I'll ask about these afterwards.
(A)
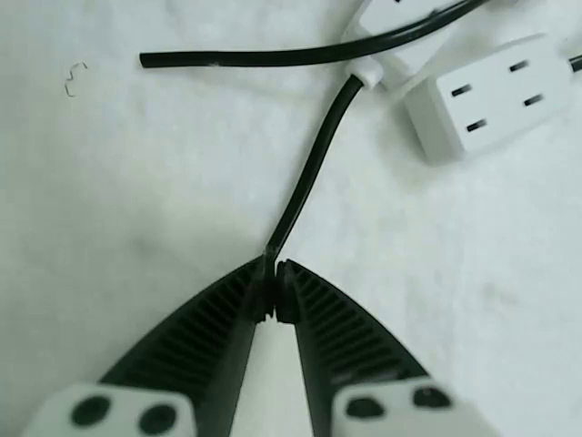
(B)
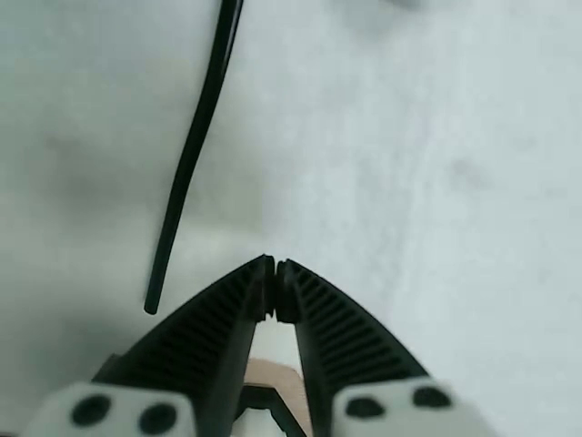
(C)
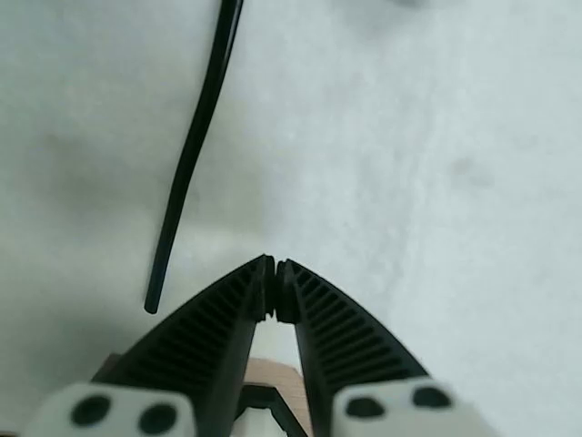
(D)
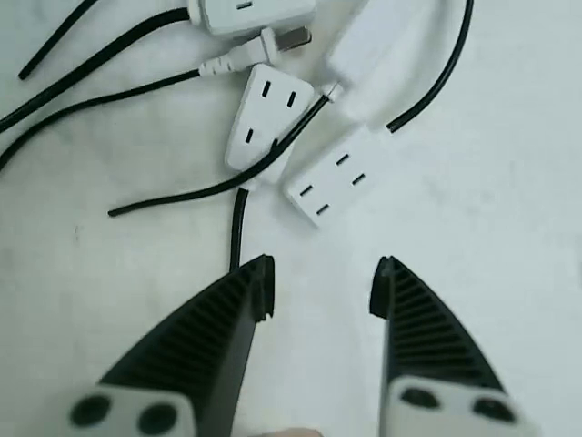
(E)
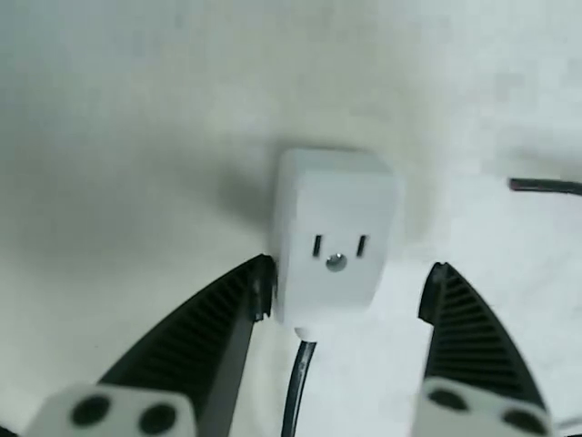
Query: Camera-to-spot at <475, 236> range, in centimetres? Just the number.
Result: 13.3
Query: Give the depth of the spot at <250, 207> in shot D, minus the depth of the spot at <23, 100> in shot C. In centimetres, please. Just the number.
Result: 9.3
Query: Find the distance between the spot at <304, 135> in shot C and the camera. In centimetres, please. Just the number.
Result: 12.4
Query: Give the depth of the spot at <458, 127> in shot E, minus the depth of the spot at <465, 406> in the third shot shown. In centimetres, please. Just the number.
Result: 4.2
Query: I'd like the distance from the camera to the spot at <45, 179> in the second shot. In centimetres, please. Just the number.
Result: 13.5
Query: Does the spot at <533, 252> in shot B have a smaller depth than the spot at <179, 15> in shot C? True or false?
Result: False.
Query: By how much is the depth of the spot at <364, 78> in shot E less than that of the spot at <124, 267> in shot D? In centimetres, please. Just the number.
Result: 11.7
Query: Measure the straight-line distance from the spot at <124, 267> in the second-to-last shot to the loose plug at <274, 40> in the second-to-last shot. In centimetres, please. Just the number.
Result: 14.2
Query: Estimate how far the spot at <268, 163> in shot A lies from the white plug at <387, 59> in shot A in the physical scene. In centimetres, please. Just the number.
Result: 5.1
